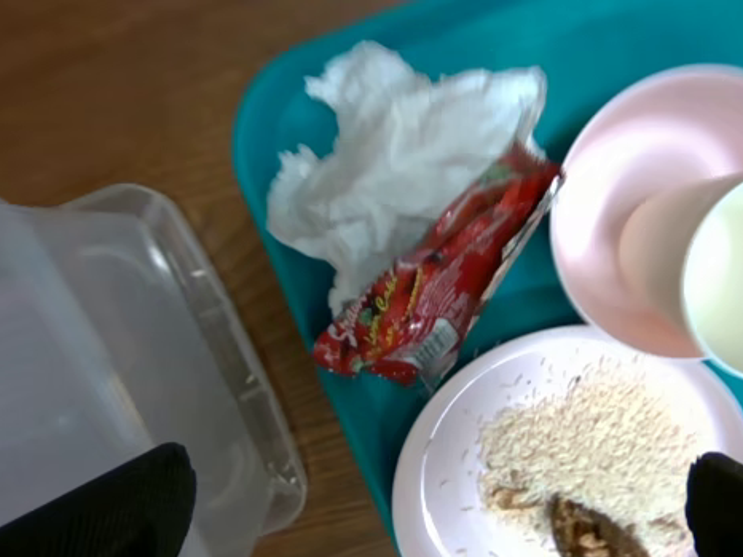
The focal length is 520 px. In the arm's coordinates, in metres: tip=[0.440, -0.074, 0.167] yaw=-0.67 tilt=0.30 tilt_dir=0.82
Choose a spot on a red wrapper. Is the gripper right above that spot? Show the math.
Red wrapper: at (394, 335)
Where the gripper would land: (433, 313)
Offset right in the image ≈ -0.018 m
Offset up in the image ≈ -0.010 m
Image right, in the arm's axes = (cos(yaw), sin(yaw)) = (cos(-0.67), sin(-0.67)) = (0.784, -0.621)
Image up, in the arm's axes = (-sin(yaw), cos(yaw)) = (0.621, 0.784)
Move = offset right × image right + offset up × image up = -0.018 × (0.784, -0.621) + (-0.010) × (0.621, 0.784) = (-0.020, 0.003) m
New position = tip + move = (0.440, -0.074) + (-0.020, 0.003) = (0.420, -0.071) m
Distance to move = √((-0.020)² + 0.003²) = 0.02022 m
Lined up (within 0.02 m)? 0.02022 ≥ 0.02, so no
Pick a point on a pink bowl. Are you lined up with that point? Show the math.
Pink bowl: at (705, 122)
Where the gripper would land: (433, 313)
Offset right in the image ≈ 0.119 m
Offset up in the image ≈ 0.087 m
Image right, in the arm's axes = (cos(yaw), sin(yaw)) = (cos(-0.67), sin(-0.67)) = (0.784, -0.621)
Image up, in the arm's axes = (-sin(yaw), cos(yaw)) = (0.621, 0.784)
Move = offset right × image right + offset up × image up = 0.119 × (0.784, -0.621) + 0.087 × (0.621, 0.784) = (0.147, -0.006) m
New position = tip + move = (0.440, -0.074) + (0.147, -0.006) = (0.587, -0.080) m
Distance to move = √(0.147² + (-0.006)²) = 0.147 m
Lined up (within 0.02 m)? 0.147 ≥ 0.02, so no
